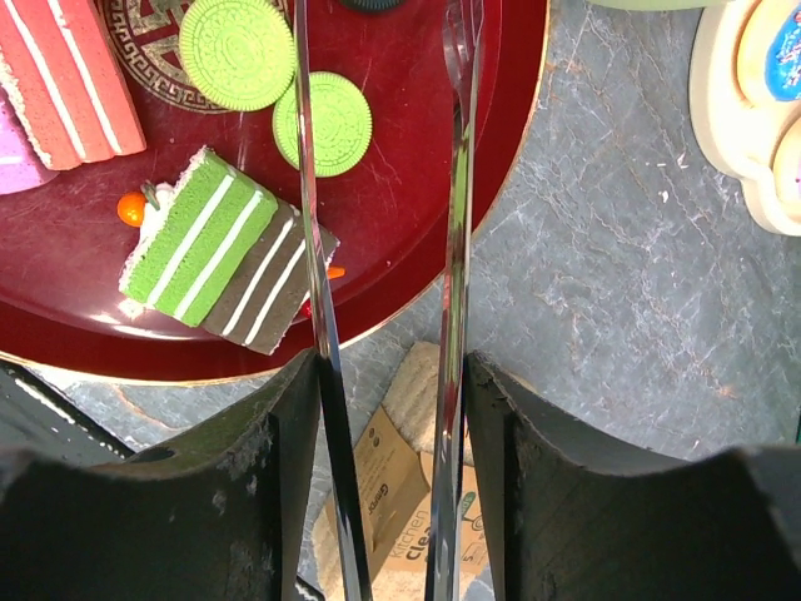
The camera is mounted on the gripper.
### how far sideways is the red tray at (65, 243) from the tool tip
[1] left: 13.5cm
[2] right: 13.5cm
[1] left: 13.5cm

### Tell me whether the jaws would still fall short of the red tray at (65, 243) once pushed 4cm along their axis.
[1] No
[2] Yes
[2] Yes

